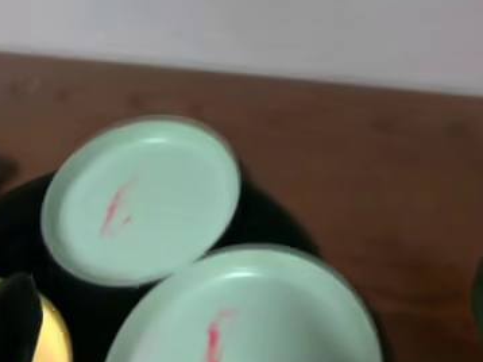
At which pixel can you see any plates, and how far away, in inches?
column 139, row 200, 17 inches

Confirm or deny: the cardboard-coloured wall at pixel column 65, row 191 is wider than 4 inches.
I'd need a view that shows the cardboard-coloured wall, and this one doesn't.

